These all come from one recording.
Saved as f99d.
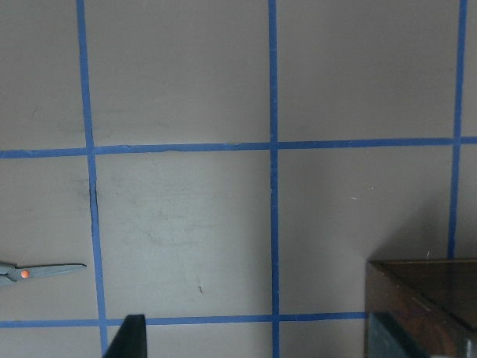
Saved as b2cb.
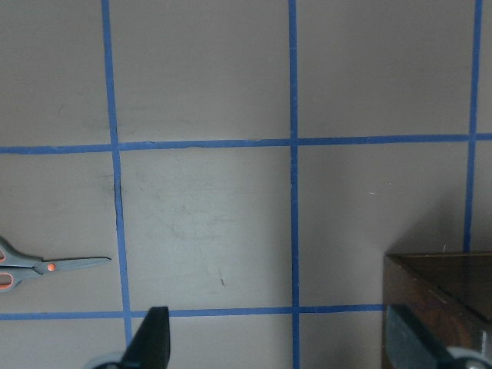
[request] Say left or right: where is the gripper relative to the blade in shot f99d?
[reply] right
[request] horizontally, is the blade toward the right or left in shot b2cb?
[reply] left
